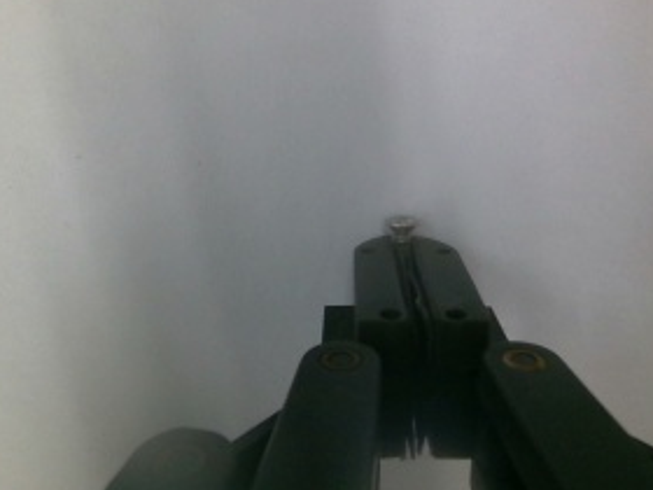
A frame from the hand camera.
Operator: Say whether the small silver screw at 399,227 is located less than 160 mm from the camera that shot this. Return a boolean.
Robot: true
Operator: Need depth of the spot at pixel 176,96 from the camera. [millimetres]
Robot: around 104 mm
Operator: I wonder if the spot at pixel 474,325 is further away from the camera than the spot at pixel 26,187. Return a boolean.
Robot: false
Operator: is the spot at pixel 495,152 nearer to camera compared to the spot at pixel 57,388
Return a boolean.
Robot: true
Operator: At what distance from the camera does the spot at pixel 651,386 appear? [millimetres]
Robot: around 108 mm
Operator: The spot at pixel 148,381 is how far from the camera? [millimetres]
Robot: around 120 mm
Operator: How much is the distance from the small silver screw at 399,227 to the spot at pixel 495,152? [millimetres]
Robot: around 24 mm
